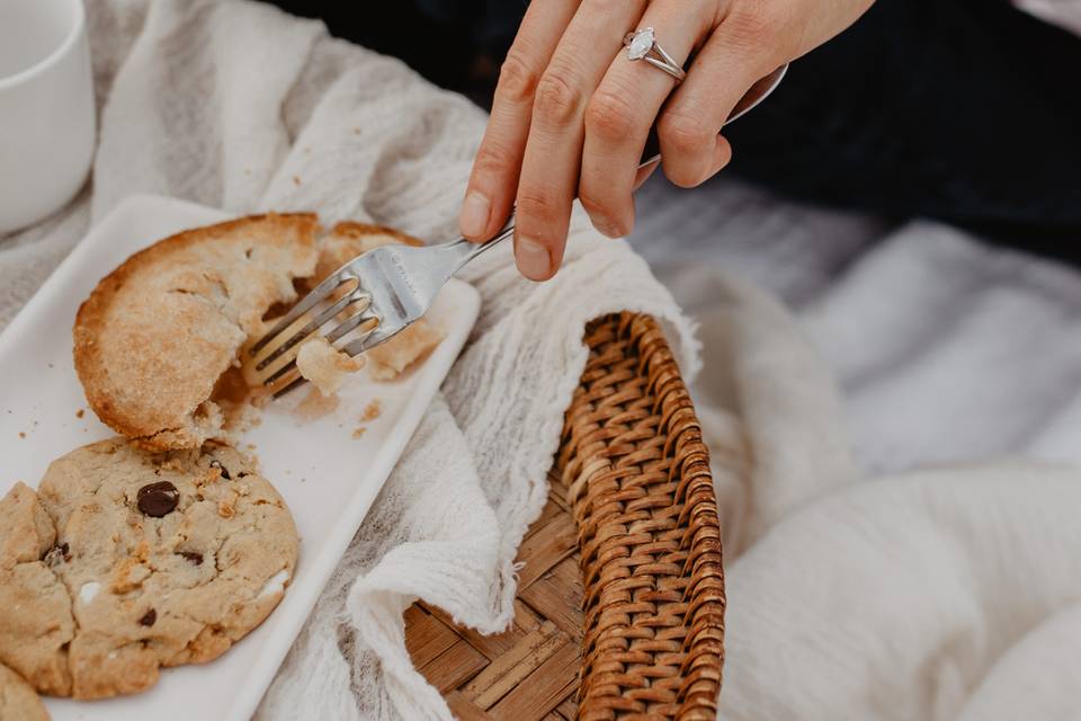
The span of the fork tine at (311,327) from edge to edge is 3 mm.
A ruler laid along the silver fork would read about 185 mm.
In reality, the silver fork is 24 mm wide.
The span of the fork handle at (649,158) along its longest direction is 117 mm.
